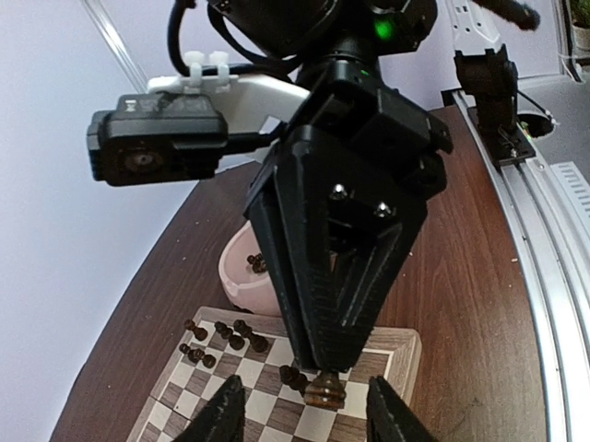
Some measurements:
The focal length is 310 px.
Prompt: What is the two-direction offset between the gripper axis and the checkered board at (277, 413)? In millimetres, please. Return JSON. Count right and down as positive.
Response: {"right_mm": -25, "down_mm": 164}

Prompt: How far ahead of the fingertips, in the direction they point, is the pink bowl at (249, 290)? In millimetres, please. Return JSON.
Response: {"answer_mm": 226}

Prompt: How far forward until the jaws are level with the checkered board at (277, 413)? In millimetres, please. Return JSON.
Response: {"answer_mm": 92}

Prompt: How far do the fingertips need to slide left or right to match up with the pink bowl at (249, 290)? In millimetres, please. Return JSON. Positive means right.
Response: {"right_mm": -66}

